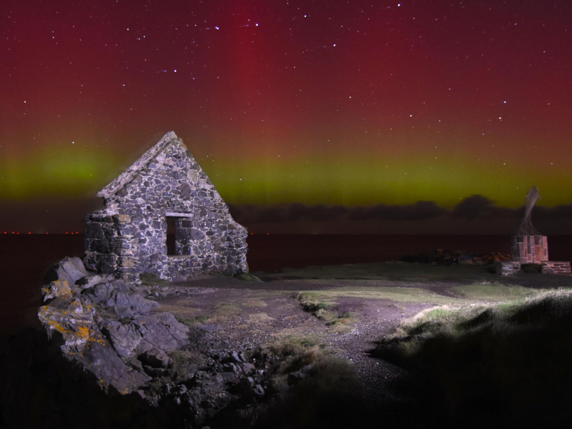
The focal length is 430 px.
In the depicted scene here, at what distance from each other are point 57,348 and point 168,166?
9.07 meters

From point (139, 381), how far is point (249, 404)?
2.05 m

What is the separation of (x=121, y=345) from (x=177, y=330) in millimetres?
962

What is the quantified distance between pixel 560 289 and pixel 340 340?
14.6 feet

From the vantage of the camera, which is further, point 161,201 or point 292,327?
point 161,201

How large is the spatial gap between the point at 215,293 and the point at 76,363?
5350mm

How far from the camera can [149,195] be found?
14.0 meters

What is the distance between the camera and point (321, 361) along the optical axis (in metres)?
5.01

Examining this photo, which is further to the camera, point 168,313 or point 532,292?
point 532,292

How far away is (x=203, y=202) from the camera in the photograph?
1563 cm

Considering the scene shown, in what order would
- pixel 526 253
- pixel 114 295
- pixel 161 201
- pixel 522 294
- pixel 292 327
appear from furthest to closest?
pixel 526 253 → pixel 161 201 → pixel 522 294 → pixel 114 295 → pixel 292 327

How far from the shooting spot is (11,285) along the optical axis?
1154 inches

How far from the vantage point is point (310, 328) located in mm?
7172

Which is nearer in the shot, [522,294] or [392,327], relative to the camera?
[392,327]

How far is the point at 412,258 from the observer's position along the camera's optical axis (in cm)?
2771

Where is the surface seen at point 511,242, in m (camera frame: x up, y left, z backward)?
(-1.16, -9.40, -18.11)

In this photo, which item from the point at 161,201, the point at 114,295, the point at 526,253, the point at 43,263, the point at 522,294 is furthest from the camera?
the point at 43,263

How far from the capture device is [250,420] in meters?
4.14

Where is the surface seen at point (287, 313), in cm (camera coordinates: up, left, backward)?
(-197, -2, -854)

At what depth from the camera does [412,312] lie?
26.9ft

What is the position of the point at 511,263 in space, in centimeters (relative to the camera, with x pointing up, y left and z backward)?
(-196, -896, -1724)

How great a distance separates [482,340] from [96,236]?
11.7 meters

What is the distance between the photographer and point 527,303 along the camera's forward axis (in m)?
5.83
